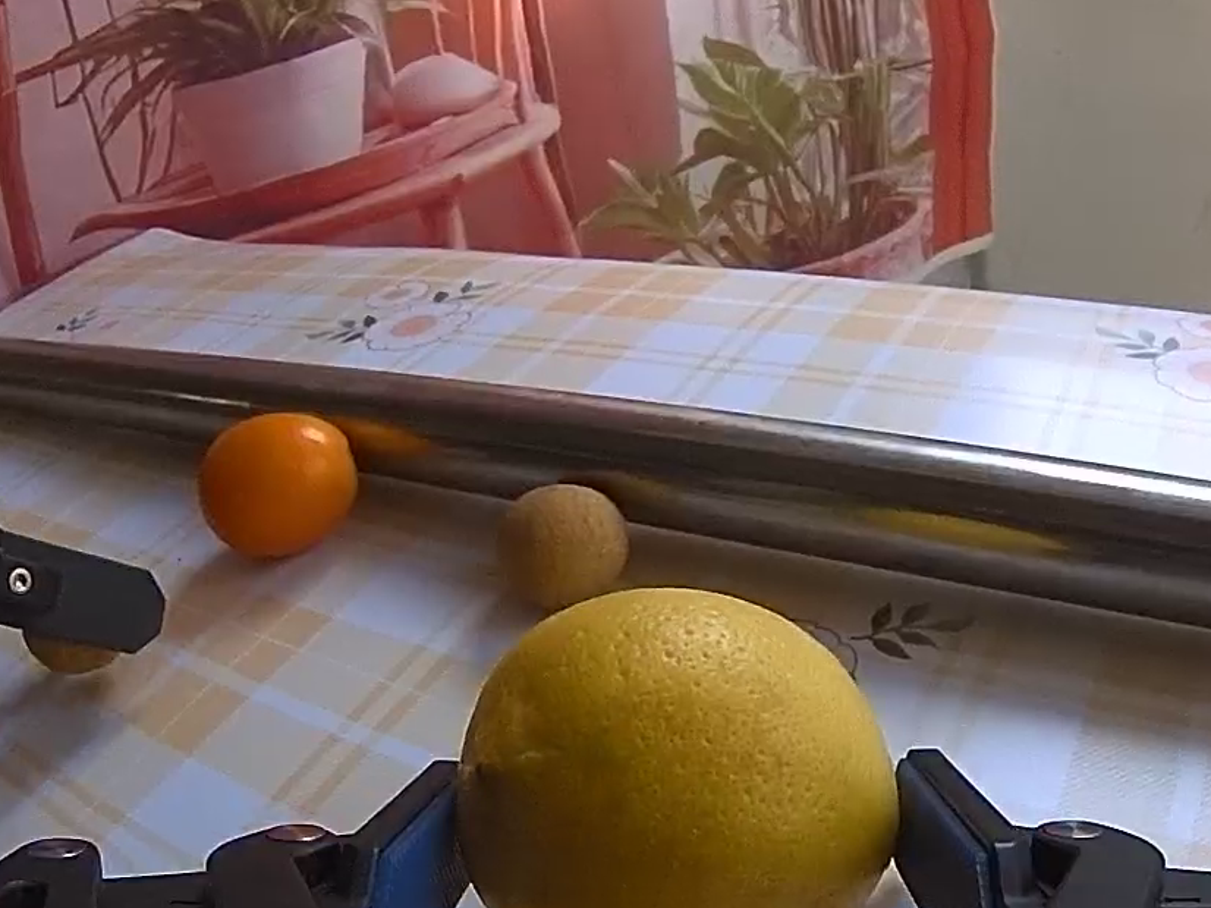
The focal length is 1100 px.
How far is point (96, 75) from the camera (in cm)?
60.3
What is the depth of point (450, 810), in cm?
11.8
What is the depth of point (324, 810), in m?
0.191
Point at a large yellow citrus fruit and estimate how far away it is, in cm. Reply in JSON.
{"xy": [672, 785], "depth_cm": 10.9}
